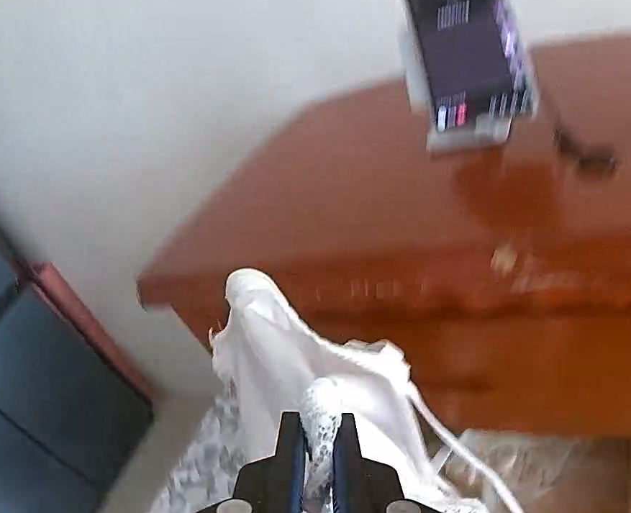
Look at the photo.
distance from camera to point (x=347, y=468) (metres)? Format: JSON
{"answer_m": 0.087}
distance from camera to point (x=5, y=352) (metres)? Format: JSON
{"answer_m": 1.269}
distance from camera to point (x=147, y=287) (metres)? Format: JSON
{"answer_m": 0.406}
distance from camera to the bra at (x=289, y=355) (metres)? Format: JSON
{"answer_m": 0.134}
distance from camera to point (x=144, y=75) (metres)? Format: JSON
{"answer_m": 0.747}
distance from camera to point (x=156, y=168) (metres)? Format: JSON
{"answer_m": 0.904}
